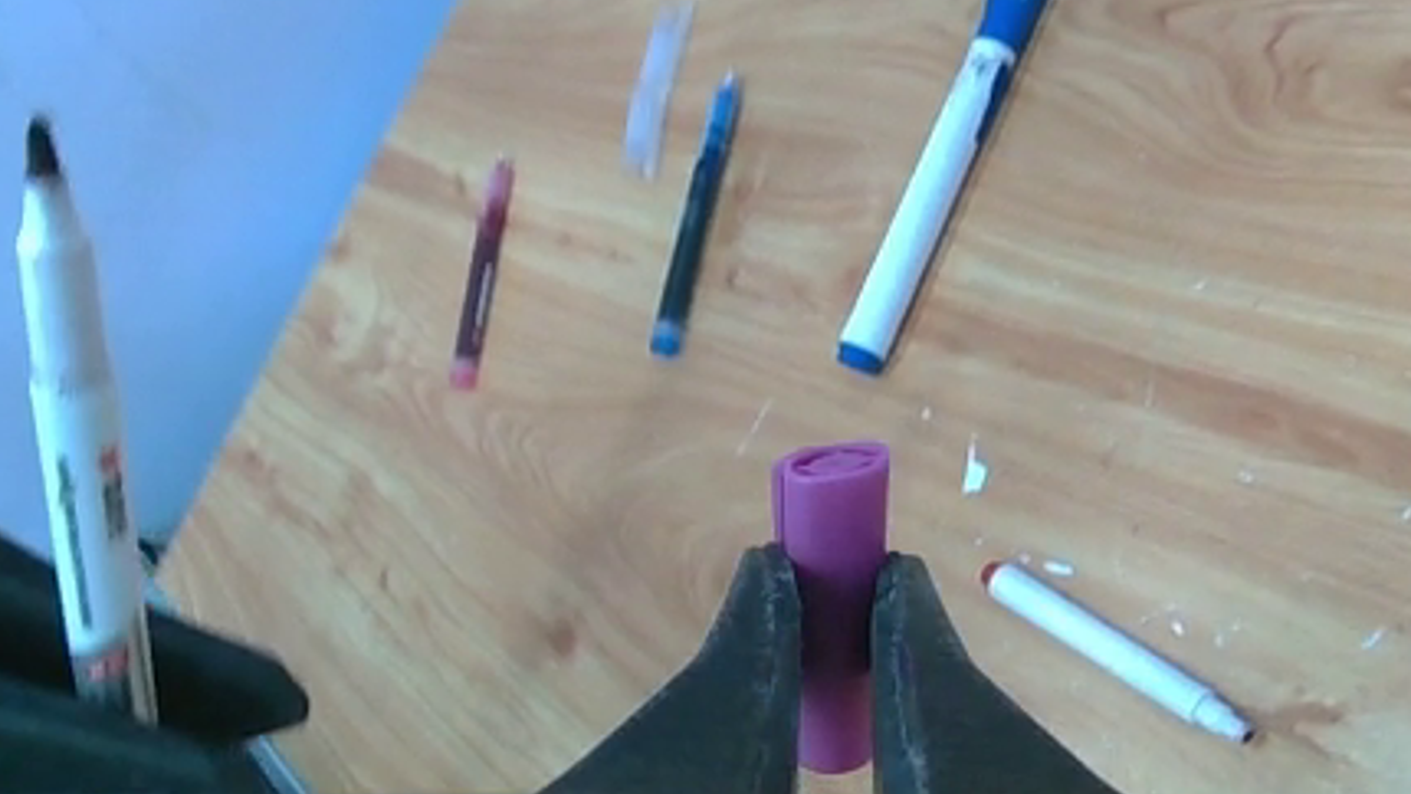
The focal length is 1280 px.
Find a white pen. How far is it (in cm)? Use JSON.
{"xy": [57, 264], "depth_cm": 15.4}
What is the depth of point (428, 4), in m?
0.75
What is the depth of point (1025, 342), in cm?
36.8
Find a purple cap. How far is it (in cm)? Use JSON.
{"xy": [831, 487], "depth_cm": 13.4}
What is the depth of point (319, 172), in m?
0.74
